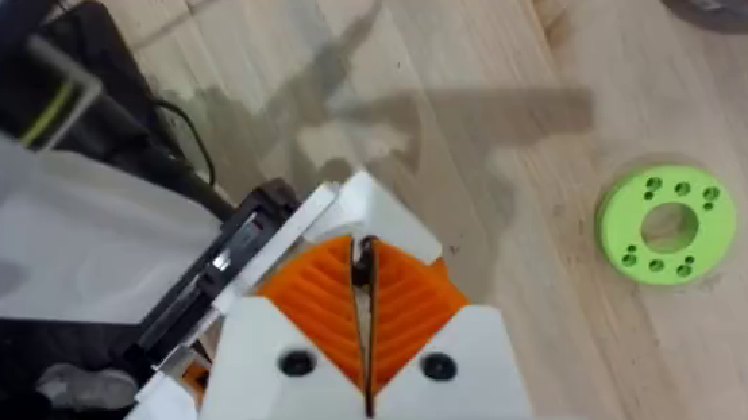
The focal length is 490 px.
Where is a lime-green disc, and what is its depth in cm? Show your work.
Position in the image: (666, 261)
Opposite edges: (666, 165), (666, 284)
Size in the image = 284 - 165 = 119 px
Real size: about 8.7 cm
Depth = focal length * real size / size in the image = 490 * 8.7 / 119 = 35.8 cm
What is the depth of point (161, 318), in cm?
21.7
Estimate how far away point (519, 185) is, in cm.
37.4
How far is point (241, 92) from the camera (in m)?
0.383
